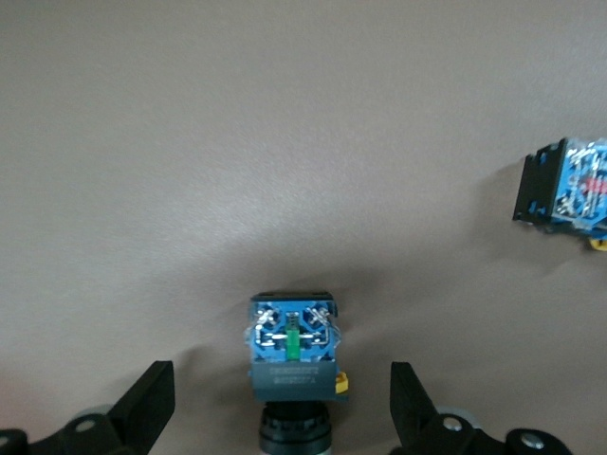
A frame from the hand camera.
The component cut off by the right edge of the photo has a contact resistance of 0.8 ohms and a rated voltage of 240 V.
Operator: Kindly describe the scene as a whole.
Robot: A plain, softly lit greyish surface holds two electrical components with blue and black bodies. One stands between two black gripper fingers at the bottom and has a green part in its middle, while the other has a red part and is cut off by the right edge. Both have a small yellow tab and cast soft shadows.
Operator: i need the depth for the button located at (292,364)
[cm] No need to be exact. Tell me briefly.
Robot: 15 cm, roughly.
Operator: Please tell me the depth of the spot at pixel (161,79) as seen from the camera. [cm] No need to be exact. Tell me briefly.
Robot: Approximately 17 cm.
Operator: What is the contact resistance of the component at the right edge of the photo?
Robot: 0.8 ohms
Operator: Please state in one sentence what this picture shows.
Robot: The picture shows two blue and black electrical switch components with transparent covers on a plain greyish surface, with two black gripper fingers at the bottom edge.
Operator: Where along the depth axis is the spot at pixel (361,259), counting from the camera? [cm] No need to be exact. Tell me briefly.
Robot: Looks like 17 cm.
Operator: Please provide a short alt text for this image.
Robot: Two electrical switch components on a plain surface, viewed above black gripper fingers.
